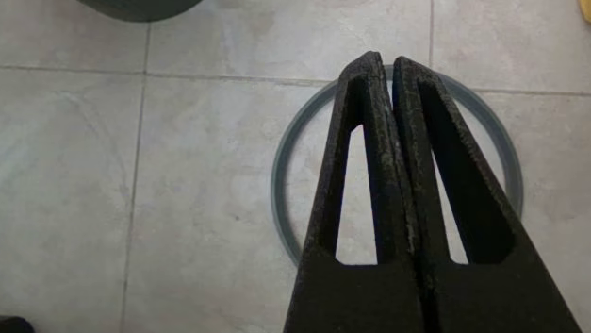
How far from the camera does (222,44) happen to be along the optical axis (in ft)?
2.137

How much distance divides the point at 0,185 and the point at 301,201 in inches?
12.46

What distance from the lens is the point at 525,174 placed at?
2.031 ft

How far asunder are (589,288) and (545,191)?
0.107 meters

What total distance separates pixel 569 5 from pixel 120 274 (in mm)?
554

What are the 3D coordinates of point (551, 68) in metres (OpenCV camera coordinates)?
(0.274, -0.105, 0.619)

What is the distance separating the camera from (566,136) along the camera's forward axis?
0.617 metres

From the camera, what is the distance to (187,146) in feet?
2.129

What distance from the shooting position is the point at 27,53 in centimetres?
66.7

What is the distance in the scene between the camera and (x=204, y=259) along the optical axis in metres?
0.643

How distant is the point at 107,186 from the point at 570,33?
519 mm

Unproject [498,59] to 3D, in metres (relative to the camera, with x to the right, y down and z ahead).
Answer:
(0.216, -0.114, 0.623)

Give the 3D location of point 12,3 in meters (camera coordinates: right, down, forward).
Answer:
(-0.312, -0.181, 0.672)

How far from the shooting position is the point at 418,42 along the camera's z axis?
24.81 inches

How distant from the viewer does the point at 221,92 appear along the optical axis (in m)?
0.649

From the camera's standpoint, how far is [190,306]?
25.28 inches

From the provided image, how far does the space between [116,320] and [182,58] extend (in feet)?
0.910

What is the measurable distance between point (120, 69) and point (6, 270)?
237 millimetres
